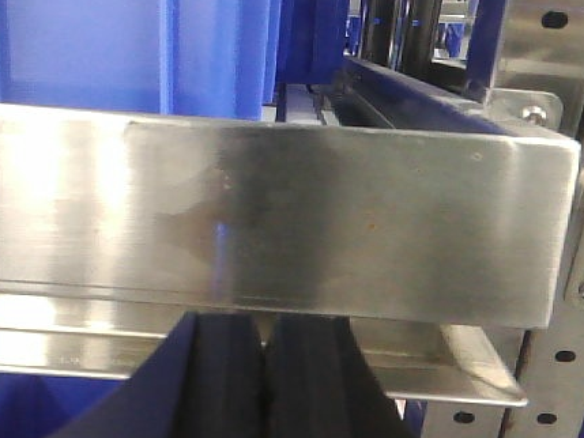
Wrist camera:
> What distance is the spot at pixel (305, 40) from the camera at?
79.6 cm
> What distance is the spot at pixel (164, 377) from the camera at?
8.9 cm
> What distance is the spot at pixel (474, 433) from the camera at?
44.6 cm
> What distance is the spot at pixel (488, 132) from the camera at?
24.3 cm
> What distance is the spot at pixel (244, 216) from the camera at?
23.7 cm
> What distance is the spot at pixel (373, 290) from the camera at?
24.2 cm
